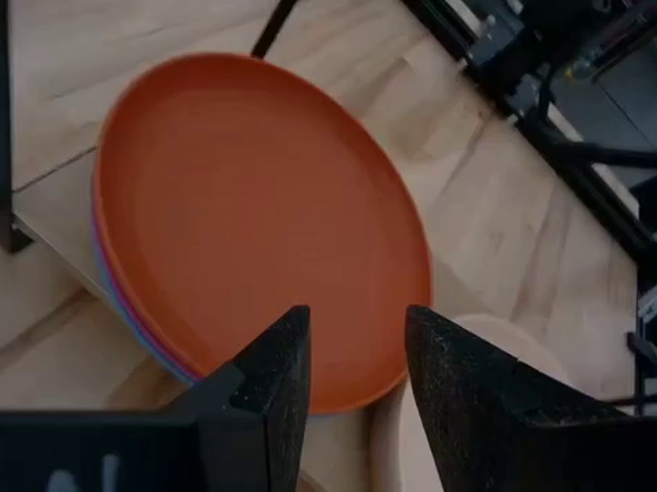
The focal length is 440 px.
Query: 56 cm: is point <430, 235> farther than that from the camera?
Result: No
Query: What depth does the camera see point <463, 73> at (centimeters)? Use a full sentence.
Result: Point <463, 73> lies at roughly 65.3 cm from the camera.
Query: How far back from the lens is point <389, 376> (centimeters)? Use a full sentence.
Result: From where the picture was taken, point <389, 376> is about 24.0 cm away.
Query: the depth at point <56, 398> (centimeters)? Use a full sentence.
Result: From where the picture was taken, point <56, 398> is about 21.8 cm away.
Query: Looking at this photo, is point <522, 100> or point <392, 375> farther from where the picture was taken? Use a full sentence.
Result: Comparing point <522, 100> with point <392, 375>, the object at greater depth is point <522, 100>.
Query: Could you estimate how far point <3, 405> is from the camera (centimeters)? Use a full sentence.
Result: The distance between the camera and point <3, 405> comes out to 20.5 cm.
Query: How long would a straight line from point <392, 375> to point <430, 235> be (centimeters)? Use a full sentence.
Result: Taking depth into account, point <392, 375> and point <430, 235> are 22.8 cm apart.
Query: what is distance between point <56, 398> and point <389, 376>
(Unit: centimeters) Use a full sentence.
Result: Taking depth into account, point <56, 398> and point <389, 376> are 17.0 cm apart.
